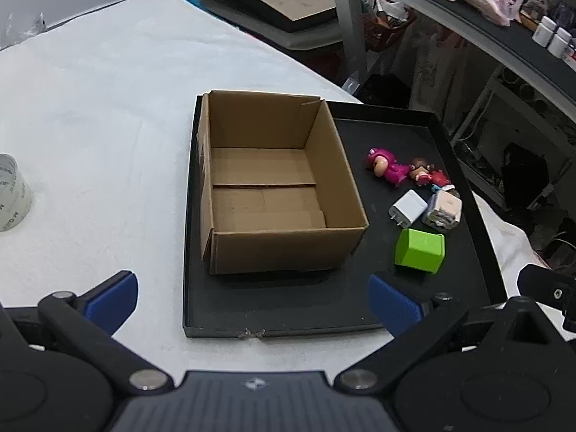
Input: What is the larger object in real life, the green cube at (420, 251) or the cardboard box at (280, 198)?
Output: The cardboard box
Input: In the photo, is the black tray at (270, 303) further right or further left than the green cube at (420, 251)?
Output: Left
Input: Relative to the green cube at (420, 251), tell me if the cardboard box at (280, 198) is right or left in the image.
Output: Left
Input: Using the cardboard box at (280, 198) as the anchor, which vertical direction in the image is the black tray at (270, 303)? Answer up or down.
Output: Down
